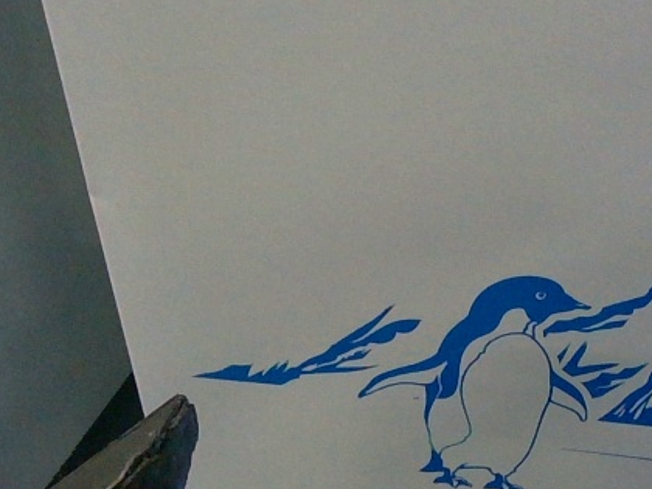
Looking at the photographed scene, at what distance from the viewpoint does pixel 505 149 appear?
22.8cm

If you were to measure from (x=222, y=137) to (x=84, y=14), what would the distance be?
6.4 centimetres

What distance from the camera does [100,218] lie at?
0.28 meters

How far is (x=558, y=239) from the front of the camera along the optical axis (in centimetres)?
23.8

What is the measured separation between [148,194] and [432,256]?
0.399 feet

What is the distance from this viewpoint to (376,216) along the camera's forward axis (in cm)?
25.0

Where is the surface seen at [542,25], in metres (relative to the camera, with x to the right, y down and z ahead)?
(0.073, -0.074, 0.208)

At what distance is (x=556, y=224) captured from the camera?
0.24 meters

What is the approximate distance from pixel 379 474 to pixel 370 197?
15.3 centimetres

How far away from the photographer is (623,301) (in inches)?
9.57

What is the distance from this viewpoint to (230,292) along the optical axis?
0.28m

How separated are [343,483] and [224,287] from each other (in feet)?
0.42

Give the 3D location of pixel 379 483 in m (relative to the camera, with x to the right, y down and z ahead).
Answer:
(0.028, 0.126, 0.317)

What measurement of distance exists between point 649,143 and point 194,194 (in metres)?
0.18

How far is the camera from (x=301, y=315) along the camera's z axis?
27.8 centimetres

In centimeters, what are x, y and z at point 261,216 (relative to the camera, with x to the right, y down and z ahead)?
(-2.6, -1.1, 26.2)

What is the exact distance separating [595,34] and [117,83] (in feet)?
0.58

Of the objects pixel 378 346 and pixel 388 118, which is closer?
pixel 388 118

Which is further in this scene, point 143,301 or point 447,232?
point 143,301

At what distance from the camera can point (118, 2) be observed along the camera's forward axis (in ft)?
0.77

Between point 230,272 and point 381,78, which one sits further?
point 230,272
